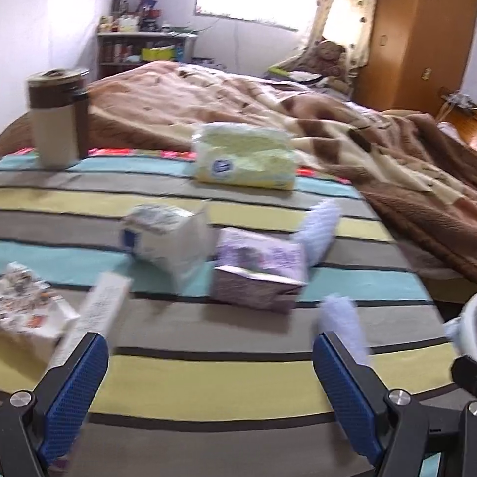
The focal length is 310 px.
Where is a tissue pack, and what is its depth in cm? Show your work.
Location: (245, 153)
Endpoints: (194, 151), (297, 160)
Apparent span = sqrt((297 - 194)^2 + (160 - 151)^2) = 103 px
True span ≈ 13.4 cm
Distance = focal length * true span / apparent span = 310 * 13.4 / 103 = 40.3 cm
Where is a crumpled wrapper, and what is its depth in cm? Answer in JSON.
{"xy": [27, 302], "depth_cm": 18.1}
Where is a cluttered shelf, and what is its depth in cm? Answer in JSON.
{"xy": [141, 39], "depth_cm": 192.8}
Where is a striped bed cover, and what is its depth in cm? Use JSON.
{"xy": [215, 381], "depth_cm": 19.0}
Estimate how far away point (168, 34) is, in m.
1.803
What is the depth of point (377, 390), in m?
0.073
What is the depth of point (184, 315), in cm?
22.7
